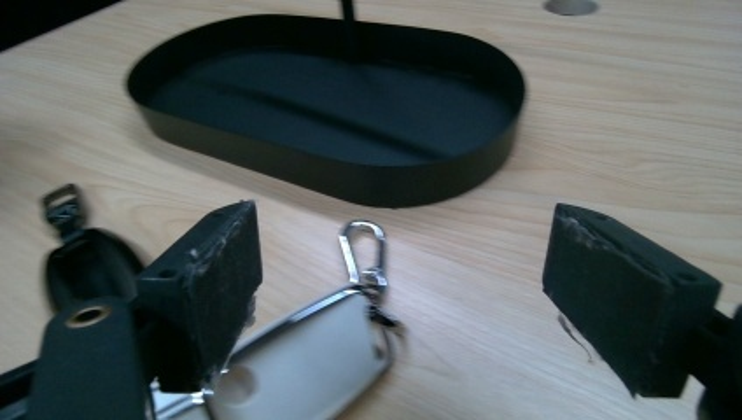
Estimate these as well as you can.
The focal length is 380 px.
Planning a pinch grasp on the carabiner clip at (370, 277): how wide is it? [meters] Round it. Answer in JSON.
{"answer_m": 0.02}
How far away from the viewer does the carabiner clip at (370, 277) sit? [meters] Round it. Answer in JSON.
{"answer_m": 0.18}
